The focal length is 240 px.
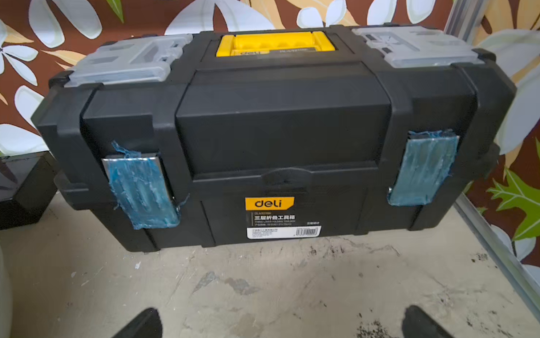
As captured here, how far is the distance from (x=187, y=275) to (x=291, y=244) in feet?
0.41

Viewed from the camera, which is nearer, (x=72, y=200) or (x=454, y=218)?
(x=72, y=200)

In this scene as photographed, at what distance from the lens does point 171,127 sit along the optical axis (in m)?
0.19

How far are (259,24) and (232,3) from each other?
47mm

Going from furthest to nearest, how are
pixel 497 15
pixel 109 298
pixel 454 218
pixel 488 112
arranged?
pixel 497 15 → pixel 454 218 → pixel 109 298 → pixel 488 112

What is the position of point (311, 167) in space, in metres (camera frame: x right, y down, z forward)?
(0.039, -0.001, 0.223)

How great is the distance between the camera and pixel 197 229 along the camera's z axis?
0.893 ft

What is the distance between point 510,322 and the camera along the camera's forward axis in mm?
222

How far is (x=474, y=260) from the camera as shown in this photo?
0.27m

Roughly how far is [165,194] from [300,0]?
33.1 cm

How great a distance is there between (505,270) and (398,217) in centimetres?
13.1

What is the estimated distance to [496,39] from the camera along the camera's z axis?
0.34 meters

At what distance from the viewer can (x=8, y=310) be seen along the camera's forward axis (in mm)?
208

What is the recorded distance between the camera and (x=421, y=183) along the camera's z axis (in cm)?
22.8

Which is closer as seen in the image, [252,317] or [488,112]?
[488,112]

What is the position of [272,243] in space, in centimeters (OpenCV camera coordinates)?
(0.3, 8.7, 30.1)

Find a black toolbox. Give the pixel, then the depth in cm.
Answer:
(271, 134), 20.4 cm

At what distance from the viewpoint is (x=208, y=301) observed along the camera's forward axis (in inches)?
9.99
